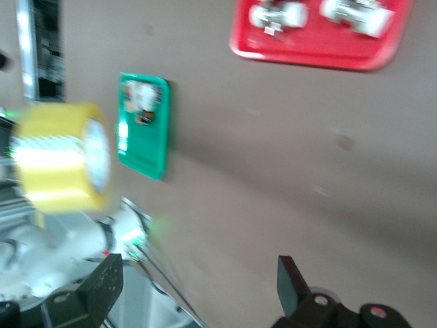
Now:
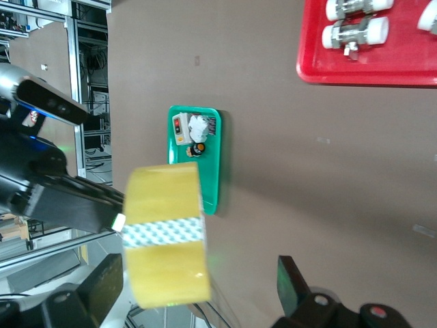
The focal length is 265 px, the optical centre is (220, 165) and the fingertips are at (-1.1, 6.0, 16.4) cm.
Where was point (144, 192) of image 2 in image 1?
[40, 117]
